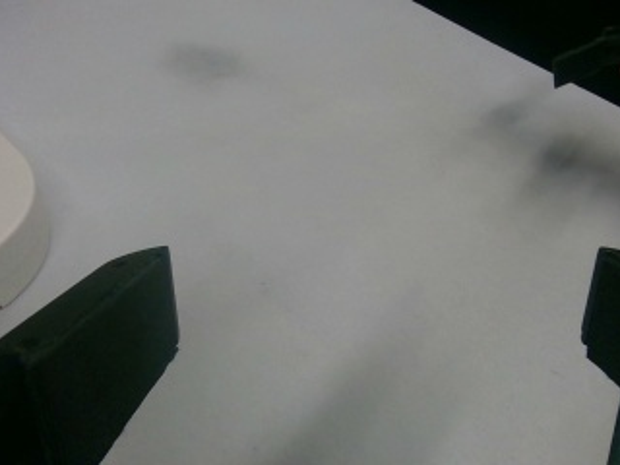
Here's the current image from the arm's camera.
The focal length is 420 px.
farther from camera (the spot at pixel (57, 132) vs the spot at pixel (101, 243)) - the spot at pixel (57, 132)
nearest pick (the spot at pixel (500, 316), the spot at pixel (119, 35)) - the spot at pixel (500, 316)
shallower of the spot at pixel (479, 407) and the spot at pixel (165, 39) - the spot at pixel (479, 407)
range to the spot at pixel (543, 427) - 7.1 inches
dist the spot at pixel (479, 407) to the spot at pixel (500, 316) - 2.2 inches
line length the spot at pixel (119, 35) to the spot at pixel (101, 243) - 8.0 inches
